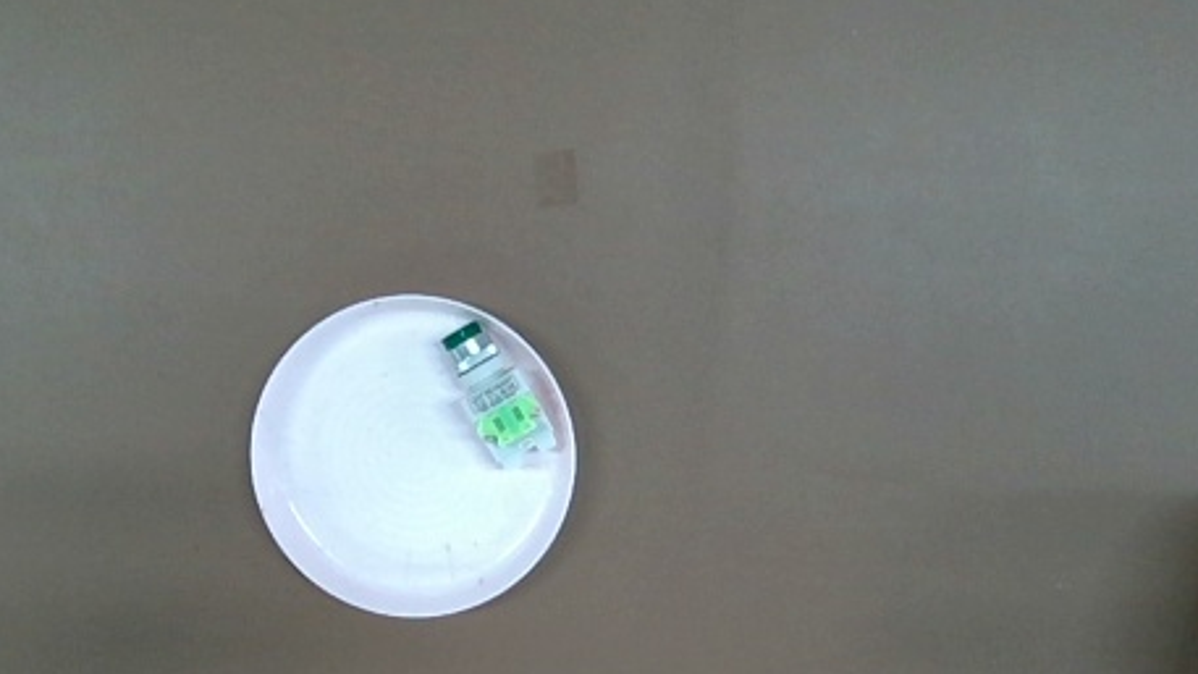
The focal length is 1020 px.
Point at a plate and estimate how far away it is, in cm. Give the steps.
Location: (384, 499)
Endpoints: (252, 456), (575, 456)
Size in the image = 575 - 252 = 323 px
Real size ≈ 18.5 cm
Depth = focal length × real size / size in the image = 1020 × 18.5 / 323 = 58.4 cm
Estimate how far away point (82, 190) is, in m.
0.578
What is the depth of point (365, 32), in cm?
56.4
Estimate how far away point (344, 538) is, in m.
0.599
